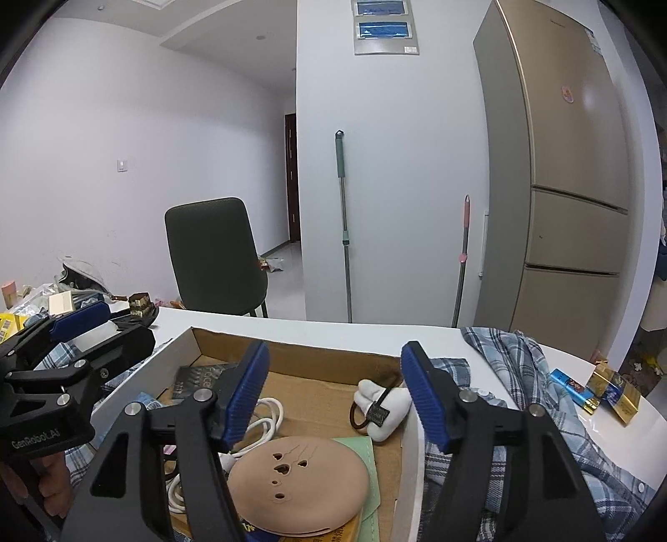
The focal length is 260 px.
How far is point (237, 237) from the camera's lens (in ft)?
3.20

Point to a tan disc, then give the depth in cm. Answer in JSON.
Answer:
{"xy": [300, 488], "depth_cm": 10.4}

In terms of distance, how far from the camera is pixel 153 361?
0.653 ft

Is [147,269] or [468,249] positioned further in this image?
[147,269]

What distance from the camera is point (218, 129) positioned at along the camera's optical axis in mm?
2186

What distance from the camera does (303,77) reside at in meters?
1.04

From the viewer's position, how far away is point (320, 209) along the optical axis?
4.186 feet

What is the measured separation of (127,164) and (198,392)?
2053 mm

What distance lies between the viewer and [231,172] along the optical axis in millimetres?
2569

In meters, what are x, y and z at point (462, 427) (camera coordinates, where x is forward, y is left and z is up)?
(0.062, -0.040, -0.046)

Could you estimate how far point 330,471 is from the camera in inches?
4.53

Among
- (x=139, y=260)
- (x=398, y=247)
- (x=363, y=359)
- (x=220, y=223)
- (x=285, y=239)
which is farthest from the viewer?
(x=285, y=239)

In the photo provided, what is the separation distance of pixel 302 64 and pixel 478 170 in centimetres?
106.9

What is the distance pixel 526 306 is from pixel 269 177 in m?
3.52

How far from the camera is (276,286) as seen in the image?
2.61 meters

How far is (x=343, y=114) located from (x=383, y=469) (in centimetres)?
133.4

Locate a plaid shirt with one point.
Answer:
[561,415]

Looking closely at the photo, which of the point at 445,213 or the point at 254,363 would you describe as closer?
the point at 254,363

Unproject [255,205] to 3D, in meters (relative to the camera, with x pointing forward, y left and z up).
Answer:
(3.150, 1.003, 0.951)
